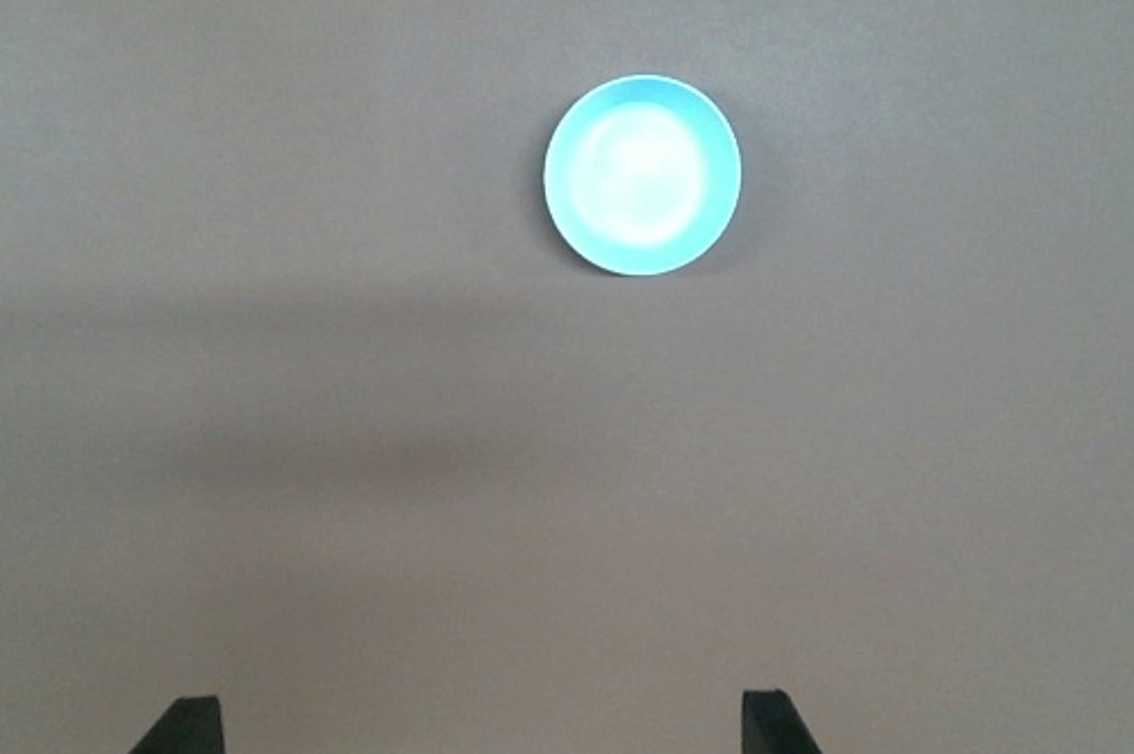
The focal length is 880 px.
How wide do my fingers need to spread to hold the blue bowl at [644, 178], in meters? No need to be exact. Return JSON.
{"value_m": 0.12}
